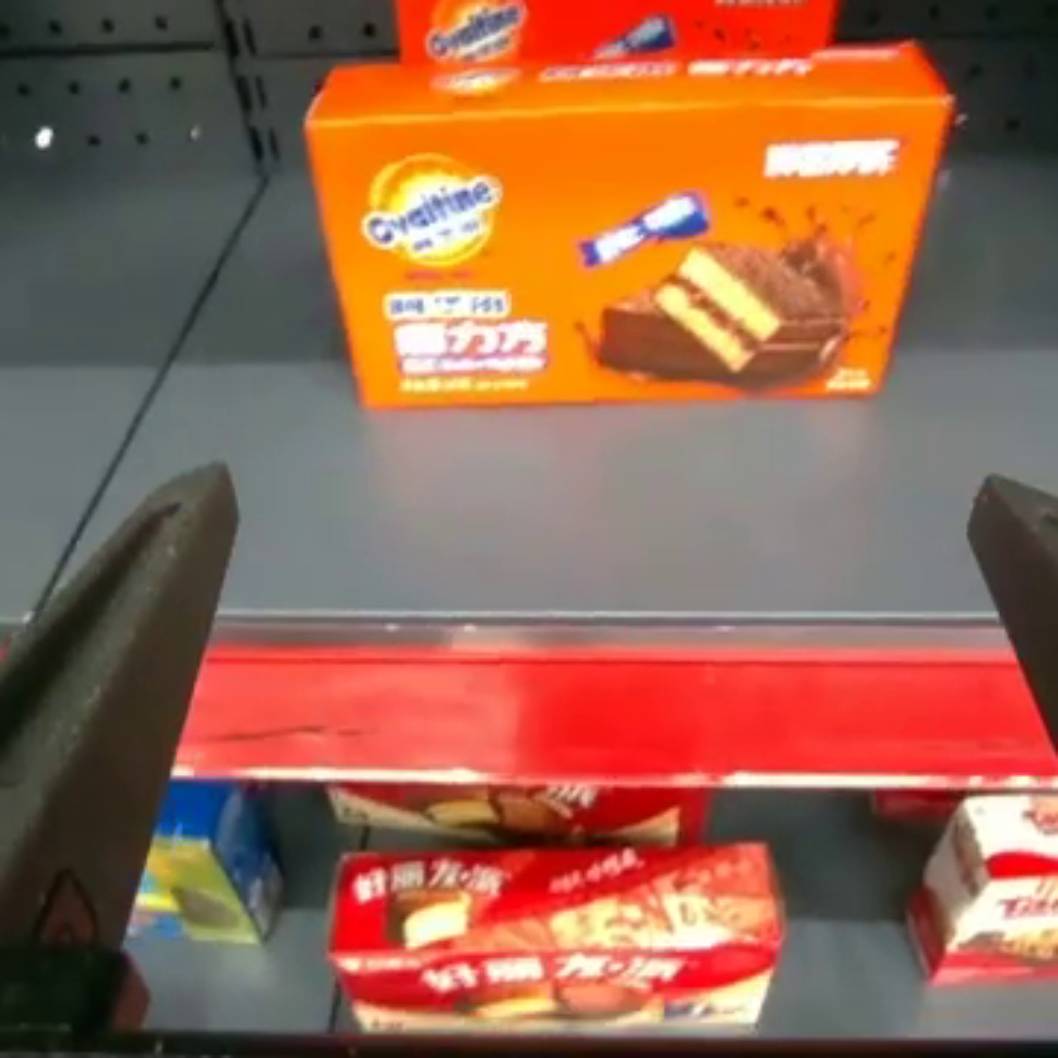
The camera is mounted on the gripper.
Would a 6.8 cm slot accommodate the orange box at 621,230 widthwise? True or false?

False

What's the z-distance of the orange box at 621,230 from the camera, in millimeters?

About 271 mm

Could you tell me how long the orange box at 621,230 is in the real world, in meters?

About 0.166 m

